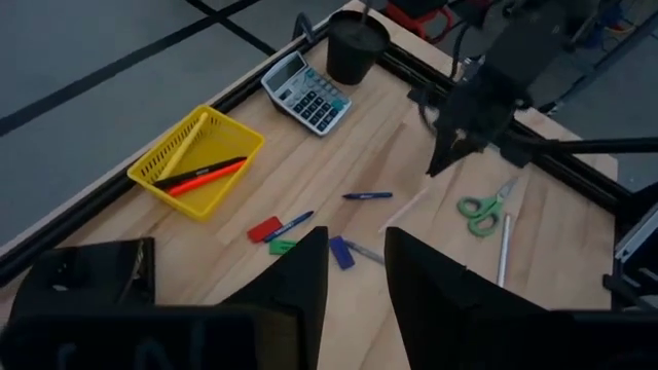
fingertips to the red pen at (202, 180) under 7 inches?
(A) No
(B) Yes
A
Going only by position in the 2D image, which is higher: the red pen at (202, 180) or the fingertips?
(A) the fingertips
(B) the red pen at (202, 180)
B
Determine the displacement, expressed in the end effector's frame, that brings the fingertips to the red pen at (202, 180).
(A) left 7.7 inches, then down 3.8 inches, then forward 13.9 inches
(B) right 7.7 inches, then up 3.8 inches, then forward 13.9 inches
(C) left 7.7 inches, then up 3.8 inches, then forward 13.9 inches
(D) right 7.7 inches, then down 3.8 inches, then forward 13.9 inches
A
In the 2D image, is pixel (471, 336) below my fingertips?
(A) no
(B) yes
B
